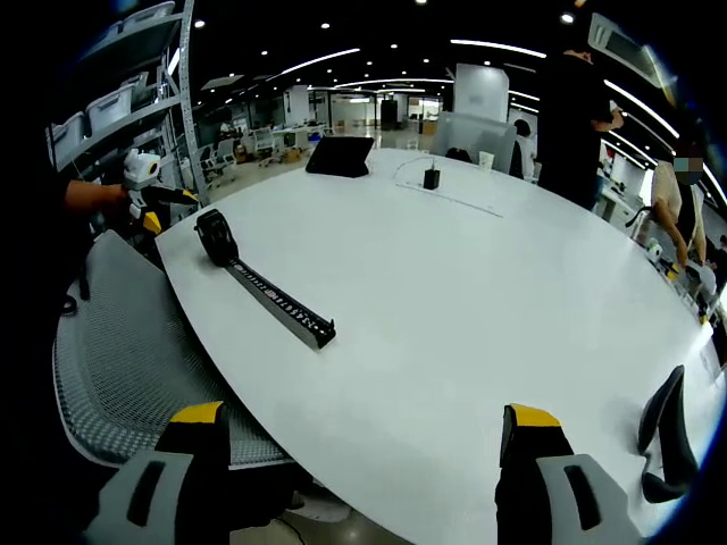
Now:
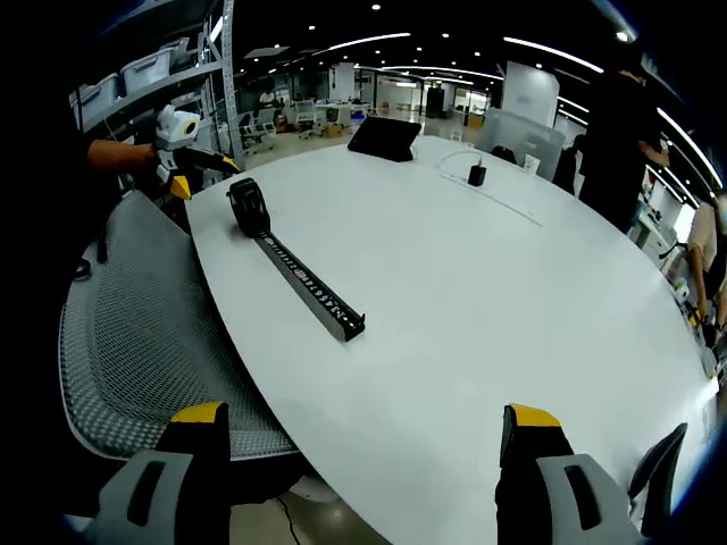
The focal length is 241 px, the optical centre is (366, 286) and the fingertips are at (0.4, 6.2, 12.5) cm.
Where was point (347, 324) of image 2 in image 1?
[318, 332]
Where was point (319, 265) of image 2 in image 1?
[288, 284]
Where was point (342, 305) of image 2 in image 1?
[312, 316]
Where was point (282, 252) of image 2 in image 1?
[251, 276]
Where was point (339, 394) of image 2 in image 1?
[318, 398]
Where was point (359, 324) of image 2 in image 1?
[329, 330]
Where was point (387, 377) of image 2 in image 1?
[364, 377]
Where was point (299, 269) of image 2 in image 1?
[269, 289]
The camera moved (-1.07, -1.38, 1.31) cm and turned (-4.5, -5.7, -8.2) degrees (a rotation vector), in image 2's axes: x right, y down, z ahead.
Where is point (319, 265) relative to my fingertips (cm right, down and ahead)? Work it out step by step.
Same point in image 1: (288, 284)
Lens distortion: small
Without the rotation = (288, 284) rotated by (4.5, 5.7, 8.2) degrees = (316, 256)
Parallax in y = 256 - 265 = -9 px, too small to triangulate
Depth by eye ≈ 30.1 cm
Right of the camera = (x - centre x) × depth / focal length = (319 - 366) × 30.1 / 241 = -5.9 cm
Down from the camera = (y - centre y) × depth / focal length = (265 - 286) × 30.1 / 241 = -2.6 cm
From the fingertips = (right, down, depth) - fingertips = (-5.9, -2.6, 30.1) - (0.4, 6.2, 12.5) = (-6.3, -8.8, 17.6) cm
Between the fingers? no
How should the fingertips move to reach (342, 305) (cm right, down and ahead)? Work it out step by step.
Same point in image 1: (312, 316)
Lens distortion: small
Without the rotation = (312, 316) rotated by (4.5, 5.7, 8.2) degrees = (335, 291)
Parallax in y = 291 - 305 = -14 px
Pixels from centre = 291 - 286 = 5 px
Depth = (focal length × move down - pixels from centre × move ahead) / parallax = (241 × (-1.38) - 5 × 1.31) / (-14) = (-332.58 - 6.55) / (-14) = -339.13 / (-14) = 24.2 cm
Right of the camera = (x - centre x) × depth / focal length = (342 - 366) × 24.2 / 241 = -2.4 cm
Down from the camera = (y - centre y) × depth / focal length = (305 - 286) × 24.2 / 241 = 1.9 cm
From the fingertips = (right, down, depth) - fingertips = (-2.4, 1.9, 24.2) - (0.4, 6.2, 12.5) = (-2.8, -4.3, 11.7) cm
Between the fingers? no
